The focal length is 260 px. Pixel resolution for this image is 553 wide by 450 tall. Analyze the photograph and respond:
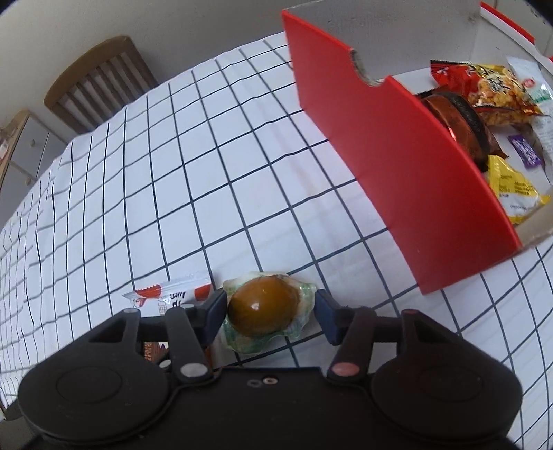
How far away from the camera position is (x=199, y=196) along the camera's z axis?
0.223 meters

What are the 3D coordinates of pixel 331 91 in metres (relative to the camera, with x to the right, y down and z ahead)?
(0.040, -0.097, 0.150)

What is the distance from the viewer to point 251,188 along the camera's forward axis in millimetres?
213

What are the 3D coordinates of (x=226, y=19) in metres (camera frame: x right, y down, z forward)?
(-0.174, -0.831, 0.714)

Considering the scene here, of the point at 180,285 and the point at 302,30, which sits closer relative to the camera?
the point at 302,30

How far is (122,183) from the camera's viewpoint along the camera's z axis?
256 mm

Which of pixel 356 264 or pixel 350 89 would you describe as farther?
pixel 356 264

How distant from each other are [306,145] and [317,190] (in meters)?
0.048

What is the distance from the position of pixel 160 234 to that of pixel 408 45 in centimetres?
31.9

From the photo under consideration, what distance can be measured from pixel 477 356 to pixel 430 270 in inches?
3.56

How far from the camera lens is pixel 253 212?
0.205 m

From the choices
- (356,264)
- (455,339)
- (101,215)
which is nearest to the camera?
(455,339)

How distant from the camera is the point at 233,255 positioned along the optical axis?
0.645ft

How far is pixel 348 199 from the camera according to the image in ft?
0.626

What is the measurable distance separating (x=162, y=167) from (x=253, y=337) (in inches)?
7.88

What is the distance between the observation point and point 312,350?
0.160 meters

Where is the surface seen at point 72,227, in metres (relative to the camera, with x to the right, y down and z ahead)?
(-0.256, -0.012, 0.258)

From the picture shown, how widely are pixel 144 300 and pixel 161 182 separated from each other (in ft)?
0.406

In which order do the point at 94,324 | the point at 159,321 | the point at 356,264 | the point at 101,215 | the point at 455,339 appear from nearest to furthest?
the point at 455,339, the point at 159,321, the point at 356,264, the point at 94,324, the point at 101,215

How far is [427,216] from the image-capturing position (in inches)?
4.51

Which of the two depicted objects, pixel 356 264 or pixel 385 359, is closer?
pixel 385 359

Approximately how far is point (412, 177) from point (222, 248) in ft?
0.477

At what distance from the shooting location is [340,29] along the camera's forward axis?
0.528ft
